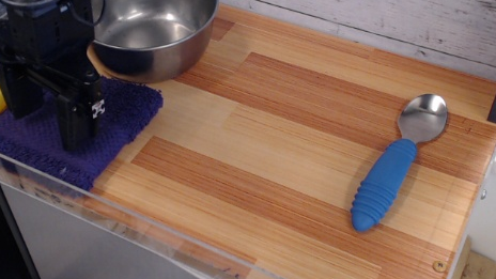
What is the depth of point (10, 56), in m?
0.45
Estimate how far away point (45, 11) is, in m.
0.39
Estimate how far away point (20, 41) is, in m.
0.41
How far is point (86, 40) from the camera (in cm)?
43.2
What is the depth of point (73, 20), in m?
0.42
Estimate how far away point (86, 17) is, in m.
0.42
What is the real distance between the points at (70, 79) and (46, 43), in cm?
3.2
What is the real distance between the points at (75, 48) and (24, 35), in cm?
3.3
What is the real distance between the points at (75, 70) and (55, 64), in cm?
1.5
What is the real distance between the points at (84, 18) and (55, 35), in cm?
2.5
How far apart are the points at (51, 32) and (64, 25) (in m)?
0.01
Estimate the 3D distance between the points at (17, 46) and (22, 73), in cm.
3.2
